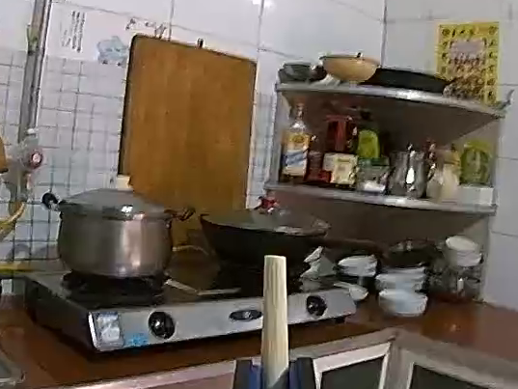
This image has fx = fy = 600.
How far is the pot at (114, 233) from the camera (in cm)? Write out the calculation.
Actual size ~ 28.3 cm
Edge pixels: (57, 244), (189, 214)
Apparent size = sqrt((189 - 57)**2 + (244 - 214)**2) = 135 px
Distance = focal length * actual size / apparent size = 600 * 28.3 / 135 = 125.8 cm
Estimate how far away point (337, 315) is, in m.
1.430
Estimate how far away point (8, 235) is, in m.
1.343
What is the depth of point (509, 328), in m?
1.580
